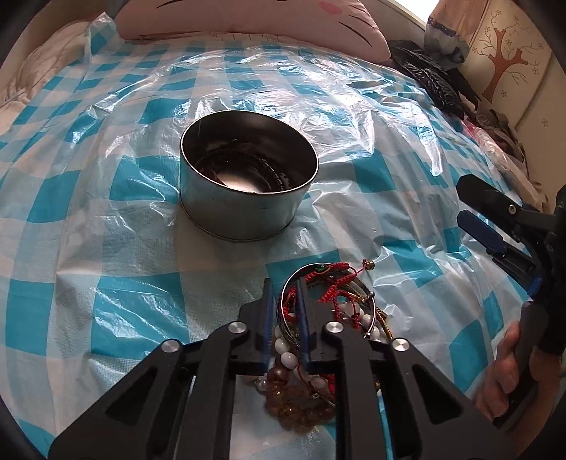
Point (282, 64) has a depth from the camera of 402 millimeters.
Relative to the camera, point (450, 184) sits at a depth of 241 millimeters.
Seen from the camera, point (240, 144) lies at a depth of 177 millimeters.
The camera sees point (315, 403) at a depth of 86 millimeters.
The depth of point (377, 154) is 226 millimeters.
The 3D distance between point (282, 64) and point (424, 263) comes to 495 millimeters.
